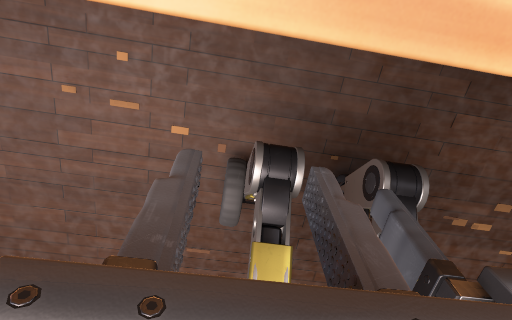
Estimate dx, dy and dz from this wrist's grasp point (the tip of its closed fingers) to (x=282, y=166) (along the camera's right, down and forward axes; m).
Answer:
(0.048, 0.004, 0.411)

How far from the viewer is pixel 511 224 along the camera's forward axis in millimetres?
1187

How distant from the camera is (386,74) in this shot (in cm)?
94.3

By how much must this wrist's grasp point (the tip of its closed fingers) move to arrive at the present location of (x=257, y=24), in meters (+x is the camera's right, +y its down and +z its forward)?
(0.001, -0.063, -0.022)

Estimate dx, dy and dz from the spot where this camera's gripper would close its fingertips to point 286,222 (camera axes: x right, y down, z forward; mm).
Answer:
(53, 99, 392)

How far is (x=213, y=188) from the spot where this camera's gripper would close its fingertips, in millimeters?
952

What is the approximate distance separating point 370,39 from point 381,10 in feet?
0.037

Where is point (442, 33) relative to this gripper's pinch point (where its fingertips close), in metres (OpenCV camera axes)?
(0.079, -0.061, -0.019)

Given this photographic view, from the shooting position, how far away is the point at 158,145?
1017mm

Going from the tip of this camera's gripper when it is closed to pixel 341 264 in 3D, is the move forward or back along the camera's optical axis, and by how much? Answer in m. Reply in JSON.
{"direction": "back", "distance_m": 0.051}

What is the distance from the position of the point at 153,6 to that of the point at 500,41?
14.6cm

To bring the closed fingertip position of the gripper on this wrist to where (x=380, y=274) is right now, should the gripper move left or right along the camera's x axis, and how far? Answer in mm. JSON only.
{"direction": "right", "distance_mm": 36}

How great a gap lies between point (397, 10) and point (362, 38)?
0.055 feet

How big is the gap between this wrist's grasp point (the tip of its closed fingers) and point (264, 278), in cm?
39.2

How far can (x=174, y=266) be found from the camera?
0.086 metres

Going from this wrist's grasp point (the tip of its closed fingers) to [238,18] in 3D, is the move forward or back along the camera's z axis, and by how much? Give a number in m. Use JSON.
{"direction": "back", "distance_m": 0.023}

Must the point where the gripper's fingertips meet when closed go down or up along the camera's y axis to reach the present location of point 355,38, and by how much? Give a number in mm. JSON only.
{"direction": "up", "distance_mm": 59}

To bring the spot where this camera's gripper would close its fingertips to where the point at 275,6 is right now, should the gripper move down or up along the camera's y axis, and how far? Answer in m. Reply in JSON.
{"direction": "up", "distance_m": 0.069}

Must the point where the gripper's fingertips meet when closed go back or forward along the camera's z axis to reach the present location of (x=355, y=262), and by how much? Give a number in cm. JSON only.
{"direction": "back", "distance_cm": 5.8}

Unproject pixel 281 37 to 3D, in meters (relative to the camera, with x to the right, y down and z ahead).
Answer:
(0.071, -0.343, 0.892)
